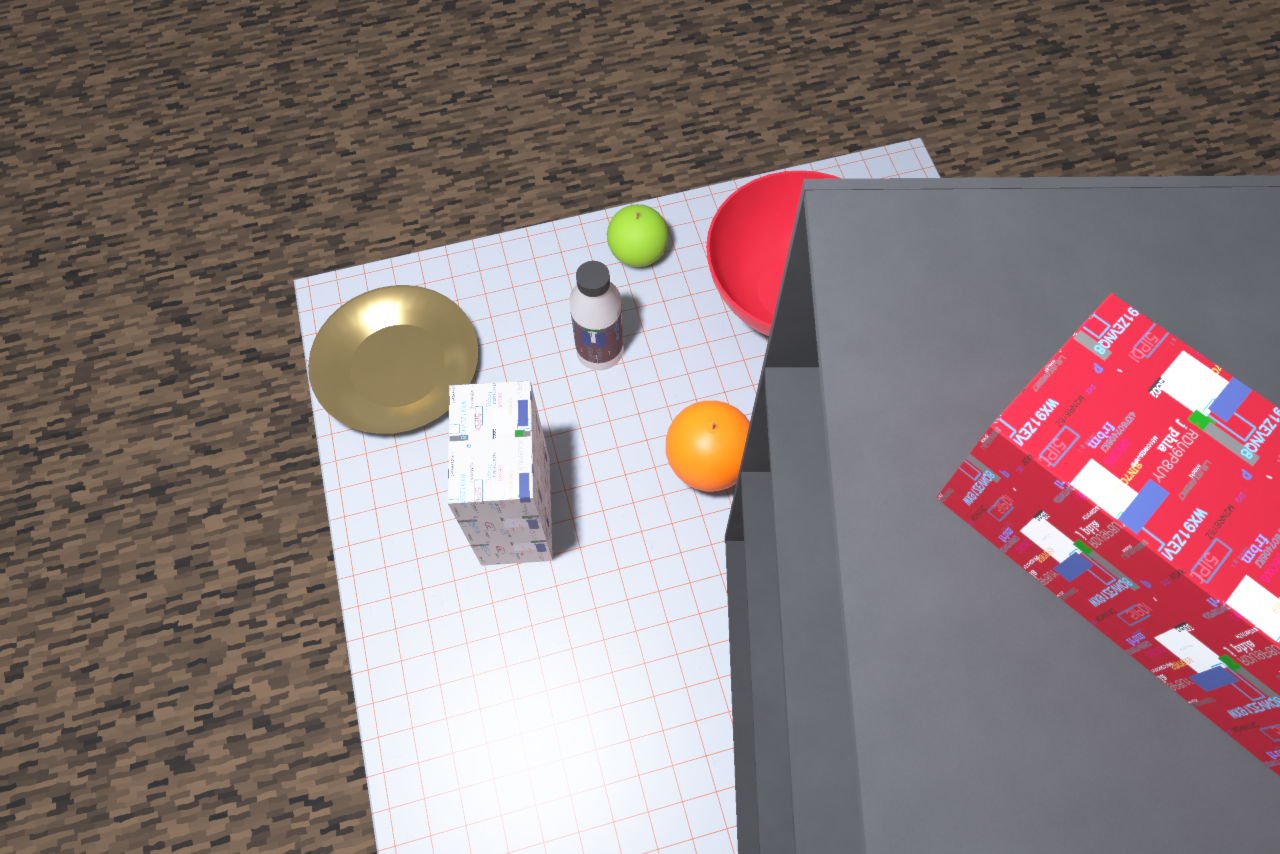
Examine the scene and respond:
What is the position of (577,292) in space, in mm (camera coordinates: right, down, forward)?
(-56, -121, 875)

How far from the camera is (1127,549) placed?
30.3cm

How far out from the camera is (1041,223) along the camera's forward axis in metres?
0.425

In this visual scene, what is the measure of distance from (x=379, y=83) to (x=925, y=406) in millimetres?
1828

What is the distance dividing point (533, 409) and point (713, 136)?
4.118ft

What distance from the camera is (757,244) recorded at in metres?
1.014

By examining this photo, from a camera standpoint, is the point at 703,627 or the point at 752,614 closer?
the point at 752,614

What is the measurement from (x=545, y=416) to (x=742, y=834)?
1.365 feet

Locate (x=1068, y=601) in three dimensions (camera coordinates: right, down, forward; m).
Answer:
(0.155, 0.063, 0.352)

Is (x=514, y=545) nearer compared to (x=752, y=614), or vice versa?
(x=752, y=614)

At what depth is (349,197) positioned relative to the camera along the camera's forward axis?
72.46 inches

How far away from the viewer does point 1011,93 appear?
1.934 metres

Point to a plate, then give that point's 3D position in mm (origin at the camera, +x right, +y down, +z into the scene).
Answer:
(392,358), at (-248, -69, 974)

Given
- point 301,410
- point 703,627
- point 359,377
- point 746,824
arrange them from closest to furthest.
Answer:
point 746,824 < point 703,627 < point 359,377 < point 301,410

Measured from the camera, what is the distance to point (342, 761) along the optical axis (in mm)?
1414

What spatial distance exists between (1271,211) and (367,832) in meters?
1.335

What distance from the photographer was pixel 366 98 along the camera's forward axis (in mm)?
1943

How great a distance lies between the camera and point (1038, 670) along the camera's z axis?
1.131 feet
